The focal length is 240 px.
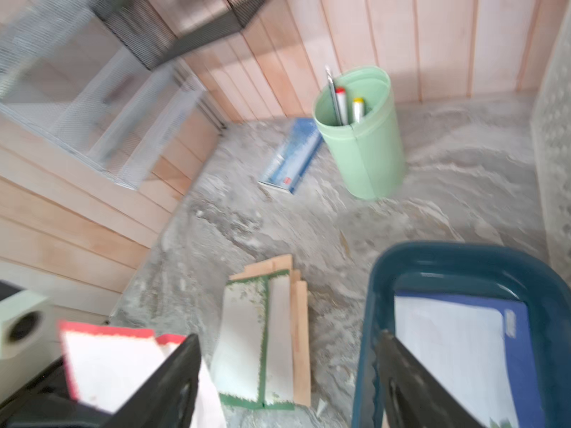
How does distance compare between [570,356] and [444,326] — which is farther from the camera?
[444,326]

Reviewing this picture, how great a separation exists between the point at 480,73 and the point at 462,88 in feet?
0.10

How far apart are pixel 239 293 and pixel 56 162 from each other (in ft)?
1.68

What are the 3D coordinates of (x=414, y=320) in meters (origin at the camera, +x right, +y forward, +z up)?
(0.158, 0.290, -0.121)

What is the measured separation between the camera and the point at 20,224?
52.9 centimetres

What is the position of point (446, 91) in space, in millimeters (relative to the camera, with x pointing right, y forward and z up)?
(292, 422, 206)

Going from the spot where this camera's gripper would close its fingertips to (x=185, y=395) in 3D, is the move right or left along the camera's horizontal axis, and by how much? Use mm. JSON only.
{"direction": "left", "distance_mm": 37}

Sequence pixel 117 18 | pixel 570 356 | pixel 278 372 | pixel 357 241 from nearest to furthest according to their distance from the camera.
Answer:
pixel 570 356 → pixel 278 372 → pixel 357 241 → pixel 117 18

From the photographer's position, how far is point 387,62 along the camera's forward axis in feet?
1.44

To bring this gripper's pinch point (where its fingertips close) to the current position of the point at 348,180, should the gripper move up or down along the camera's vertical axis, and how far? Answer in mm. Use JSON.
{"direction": "up", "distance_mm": 102}

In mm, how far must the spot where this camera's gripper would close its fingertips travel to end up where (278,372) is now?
286

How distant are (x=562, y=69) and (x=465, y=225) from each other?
0.626 ft

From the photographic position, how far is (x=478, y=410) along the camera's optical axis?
0.23m

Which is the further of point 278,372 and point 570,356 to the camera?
point 278,372

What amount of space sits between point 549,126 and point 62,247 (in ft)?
3.06

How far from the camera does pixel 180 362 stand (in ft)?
0.26

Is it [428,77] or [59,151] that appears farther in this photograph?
[59,151]

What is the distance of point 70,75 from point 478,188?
0.81 metres

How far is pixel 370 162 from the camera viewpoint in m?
0.34

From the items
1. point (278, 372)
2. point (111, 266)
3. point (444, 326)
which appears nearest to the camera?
point (444, 326)

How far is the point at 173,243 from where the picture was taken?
65.3 centimetres

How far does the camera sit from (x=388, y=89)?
0.29 meters

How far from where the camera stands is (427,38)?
379 mm

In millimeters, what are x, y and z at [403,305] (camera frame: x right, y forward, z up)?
(151, 303, -109)

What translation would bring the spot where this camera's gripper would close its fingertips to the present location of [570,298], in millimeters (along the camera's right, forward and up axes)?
(235, 98, -16)

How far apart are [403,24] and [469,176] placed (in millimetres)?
252

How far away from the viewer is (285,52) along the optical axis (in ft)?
1.73
